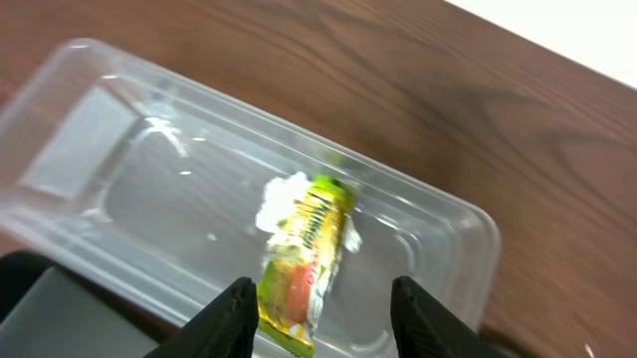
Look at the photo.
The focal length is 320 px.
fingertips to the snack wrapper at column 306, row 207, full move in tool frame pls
1.1 cm left, 5.3 cm down, 13.7 cm forward
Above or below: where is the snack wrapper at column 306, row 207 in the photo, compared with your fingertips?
Above
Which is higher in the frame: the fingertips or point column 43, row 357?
The fingertips
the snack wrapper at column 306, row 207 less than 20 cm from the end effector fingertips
Yes
